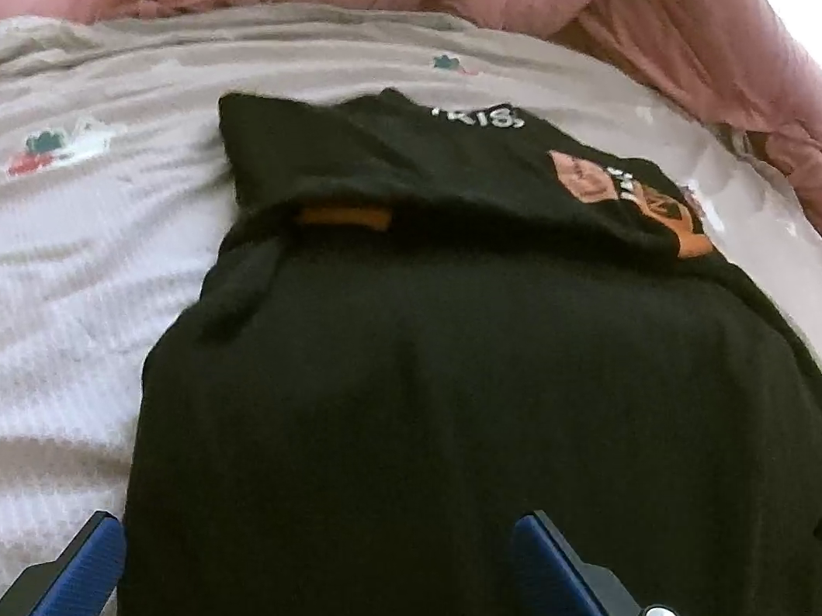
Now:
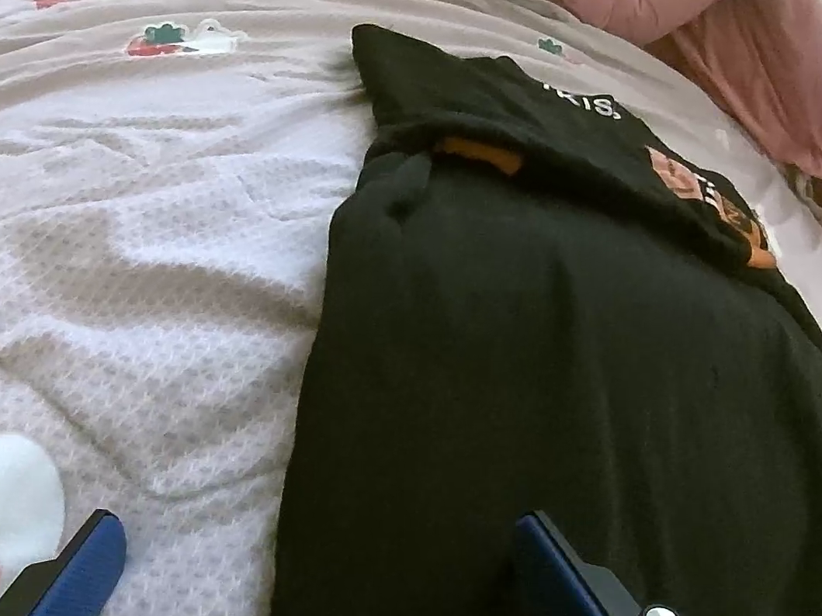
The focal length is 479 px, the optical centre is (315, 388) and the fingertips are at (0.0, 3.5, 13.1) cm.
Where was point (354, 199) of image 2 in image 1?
[174, 328]
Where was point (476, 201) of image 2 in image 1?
[328, 281]
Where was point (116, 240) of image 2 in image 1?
out of view
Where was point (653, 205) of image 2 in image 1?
[548, 225]
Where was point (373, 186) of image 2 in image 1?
[199, 305]
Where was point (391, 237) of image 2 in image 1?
[195, 373]
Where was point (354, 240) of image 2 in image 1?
[158, 388]
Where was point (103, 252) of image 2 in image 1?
out of view
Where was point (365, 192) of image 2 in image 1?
[187, 316]
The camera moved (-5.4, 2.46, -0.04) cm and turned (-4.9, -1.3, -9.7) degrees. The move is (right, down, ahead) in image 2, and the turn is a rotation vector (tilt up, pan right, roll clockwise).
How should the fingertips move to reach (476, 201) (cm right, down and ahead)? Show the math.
Same point in image 1: (328, 281)
Lens distortion: too large to triangulate
Depth ≈ 19.1 cm
Right of the camera ≈ 7.1 cm
Down from the camera ≈ -8.3 cm
From the fingertips = (right, down, depth) − fingertips = (7.1, -8.3, 19.1) − (0.0, 3.5, 13.1) = (7.1, -11.8, 6.0) cm
Would closing now pinch that exact spot? no
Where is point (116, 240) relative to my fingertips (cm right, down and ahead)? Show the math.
Same point in image 1: out of view, so can't triangulate
Depth ≈ 13.9 cm
Right of the camera ≈ -6.4 cm
Down from the camera ≈ -4.7 cm
From the fingertips = (right, down, depth) − fingertips = (-6.4, -4.7, 13.9) − (0.0, 3.5, 13.1) = (-6.4, -8.2, 0.8) cm
Would closing now pinch that exact spot? no
